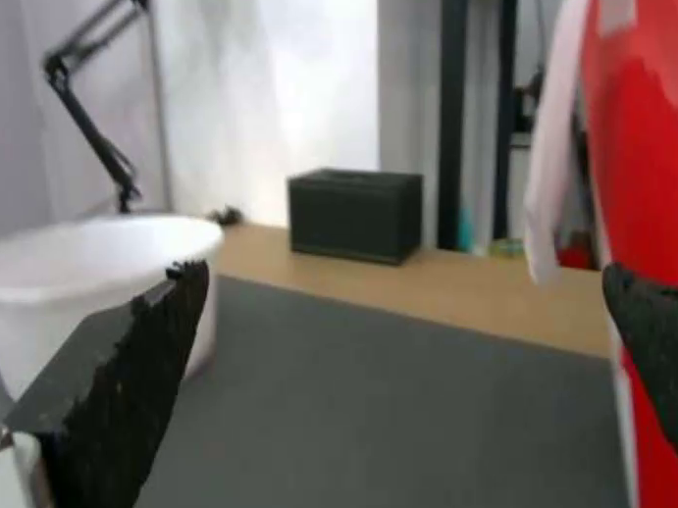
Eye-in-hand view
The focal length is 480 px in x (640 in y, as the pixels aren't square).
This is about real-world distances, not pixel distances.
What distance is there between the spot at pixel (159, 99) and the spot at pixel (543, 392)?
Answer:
0.95 metres.
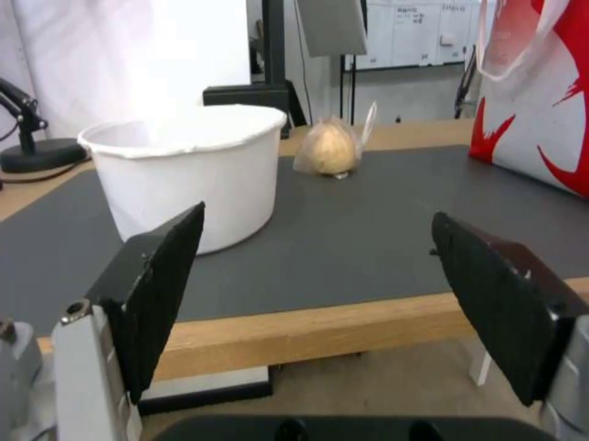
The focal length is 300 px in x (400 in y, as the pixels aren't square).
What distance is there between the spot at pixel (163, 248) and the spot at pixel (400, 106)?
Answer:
3.38 metres.
